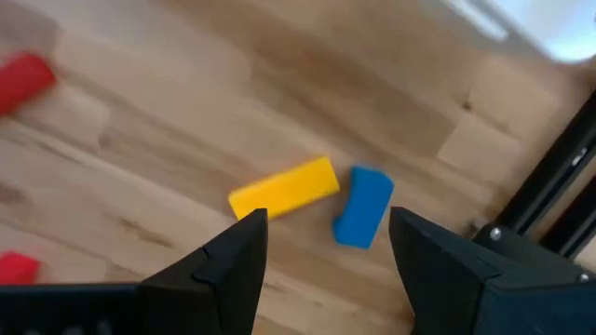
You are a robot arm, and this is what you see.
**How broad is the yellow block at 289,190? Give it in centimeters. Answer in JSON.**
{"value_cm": 3.2}

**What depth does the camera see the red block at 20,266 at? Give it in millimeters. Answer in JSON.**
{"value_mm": 259}

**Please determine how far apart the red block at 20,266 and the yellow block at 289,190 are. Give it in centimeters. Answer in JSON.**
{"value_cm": 24.4}

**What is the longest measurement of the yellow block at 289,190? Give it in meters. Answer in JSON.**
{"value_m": 0.090}

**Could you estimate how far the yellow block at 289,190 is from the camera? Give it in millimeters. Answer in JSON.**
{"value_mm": 251}

